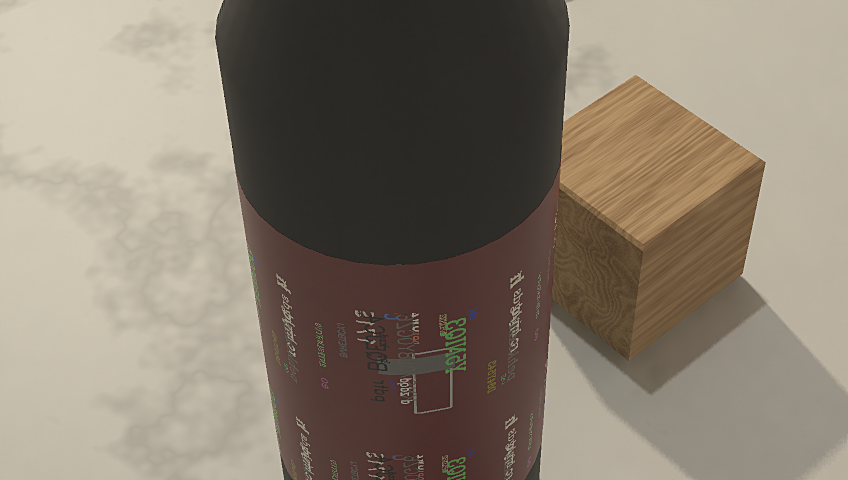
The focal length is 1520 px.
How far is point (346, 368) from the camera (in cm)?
35.9
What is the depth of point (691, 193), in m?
0.470
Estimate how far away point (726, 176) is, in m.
0.475
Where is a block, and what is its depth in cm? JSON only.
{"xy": [648, 215], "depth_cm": 46.5}
